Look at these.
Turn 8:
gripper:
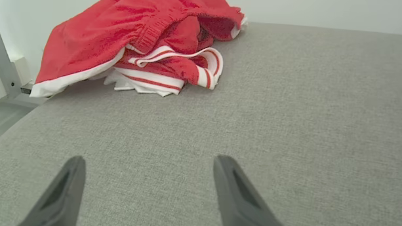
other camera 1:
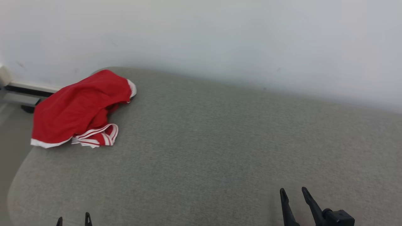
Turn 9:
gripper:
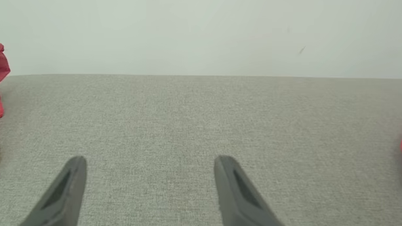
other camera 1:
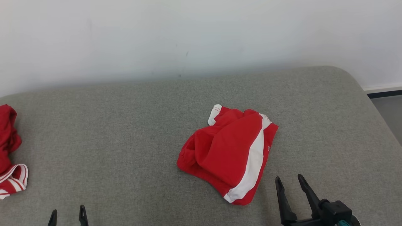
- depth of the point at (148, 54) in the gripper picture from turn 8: 343 mm
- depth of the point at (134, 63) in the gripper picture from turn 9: 640 mm
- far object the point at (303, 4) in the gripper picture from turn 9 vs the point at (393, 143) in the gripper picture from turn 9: The point at (303, 4) in the gripper picture from turn 9
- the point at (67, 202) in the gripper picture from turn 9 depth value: 82 mm
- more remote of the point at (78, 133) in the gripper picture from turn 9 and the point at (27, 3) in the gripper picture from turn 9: The point at (27, 3) in the gripper picture from turn 9
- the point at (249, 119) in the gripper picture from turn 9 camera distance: 356 mm
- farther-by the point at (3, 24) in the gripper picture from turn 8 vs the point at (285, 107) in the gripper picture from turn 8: 606 mm
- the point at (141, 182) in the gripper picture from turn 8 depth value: 249 mm
